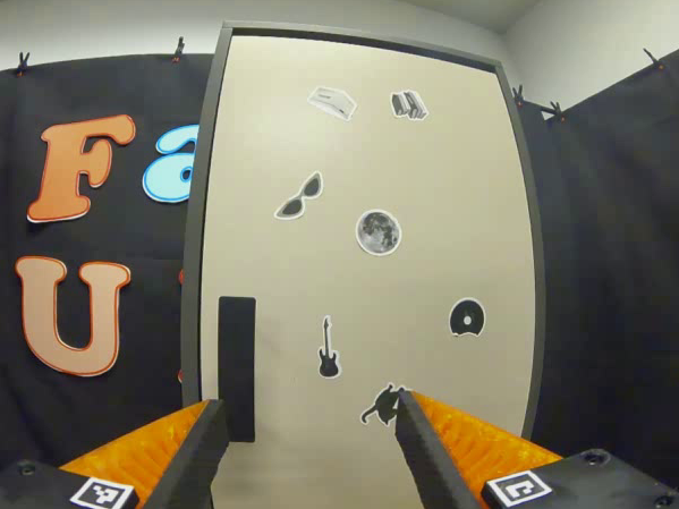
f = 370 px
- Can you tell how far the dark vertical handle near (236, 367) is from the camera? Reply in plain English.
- The camera is 27 centimetres from the dark vertical handle near (236, 367).
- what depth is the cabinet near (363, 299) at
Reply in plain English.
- The cabinet near (363, 299) sits about 33 centimetres away.
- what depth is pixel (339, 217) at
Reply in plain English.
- I'd say 33 centimetres.
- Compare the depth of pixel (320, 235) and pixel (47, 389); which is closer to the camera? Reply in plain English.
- The nearer one is pixel (320, 235).
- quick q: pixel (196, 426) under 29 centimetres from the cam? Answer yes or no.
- yes
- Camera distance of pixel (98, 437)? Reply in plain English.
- Depth: 62 centimetres.
